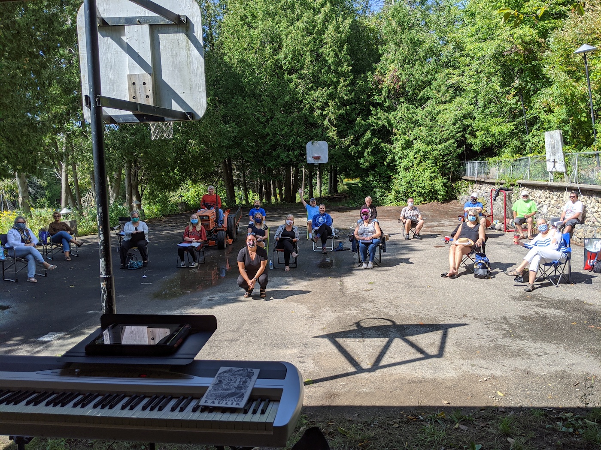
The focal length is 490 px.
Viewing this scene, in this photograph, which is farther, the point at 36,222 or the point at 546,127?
the point at 546,127

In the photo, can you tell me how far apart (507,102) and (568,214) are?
11934 millimetres

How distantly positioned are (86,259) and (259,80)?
17.6 m

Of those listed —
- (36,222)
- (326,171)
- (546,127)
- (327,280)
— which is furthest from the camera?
(326,171)

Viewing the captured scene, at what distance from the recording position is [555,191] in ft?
50.2

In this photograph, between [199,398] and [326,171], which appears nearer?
[199,398]

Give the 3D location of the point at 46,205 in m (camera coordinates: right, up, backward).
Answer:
(-14.71, 1.15, -28.44)

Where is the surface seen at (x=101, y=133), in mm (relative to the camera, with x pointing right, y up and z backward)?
(-1325, 609, -3266)

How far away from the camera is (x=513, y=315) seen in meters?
7.12

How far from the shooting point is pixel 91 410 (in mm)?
2072

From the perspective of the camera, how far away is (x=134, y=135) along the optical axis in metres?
21.0

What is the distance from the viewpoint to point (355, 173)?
2944 cm

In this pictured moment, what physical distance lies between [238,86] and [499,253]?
66.5 feet

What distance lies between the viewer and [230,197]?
30078 millimetres

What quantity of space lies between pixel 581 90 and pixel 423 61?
1160 cm

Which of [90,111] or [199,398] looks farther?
[90,111]

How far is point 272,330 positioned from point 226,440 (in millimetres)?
4797

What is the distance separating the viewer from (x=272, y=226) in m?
18.3

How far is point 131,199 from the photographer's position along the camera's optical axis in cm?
2634

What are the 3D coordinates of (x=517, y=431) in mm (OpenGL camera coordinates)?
(1719, -1638, -3887)

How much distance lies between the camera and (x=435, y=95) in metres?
26.8

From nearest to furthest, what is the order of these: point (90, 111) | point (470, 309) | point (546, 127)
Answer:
point (90, 111), point (470, 309), point (546, 127)

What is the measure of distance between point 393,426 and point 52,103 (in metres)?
14.9
